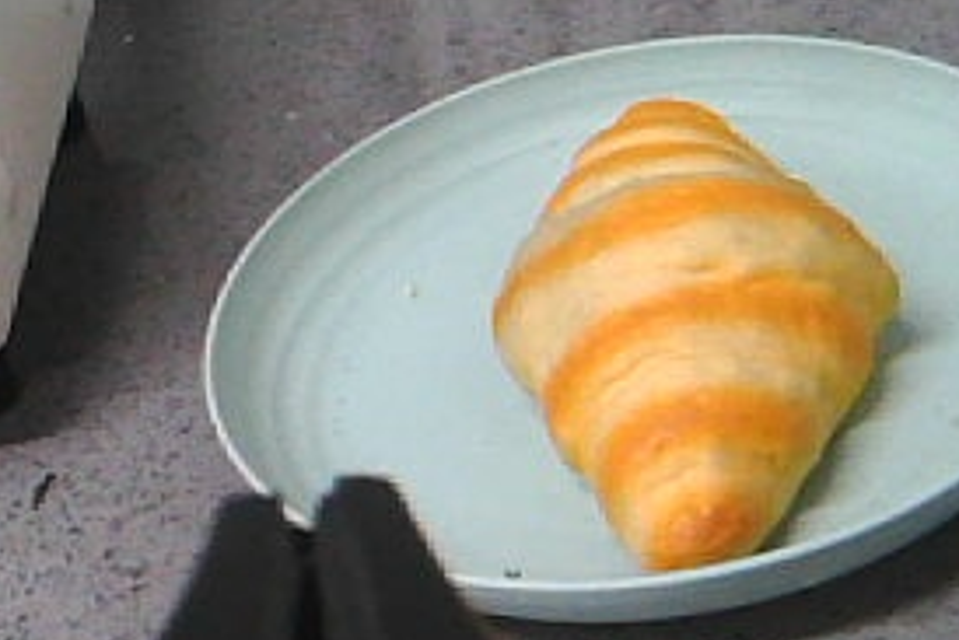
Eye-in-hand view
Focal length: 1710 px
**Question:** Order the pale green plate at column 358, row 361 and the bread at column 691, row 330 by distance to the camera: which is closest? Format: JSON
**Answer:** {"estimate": "bread"}

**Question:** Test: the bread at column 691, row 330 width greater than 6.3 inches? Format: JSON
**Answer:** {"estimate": false}

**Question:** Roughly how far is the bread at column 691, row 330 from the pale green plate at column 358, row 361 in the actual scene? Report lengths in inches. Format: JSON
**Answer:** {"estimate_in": 4.2}

